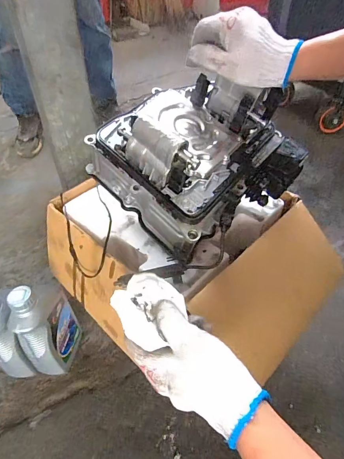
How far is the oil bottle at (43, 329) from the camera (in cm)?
57.8
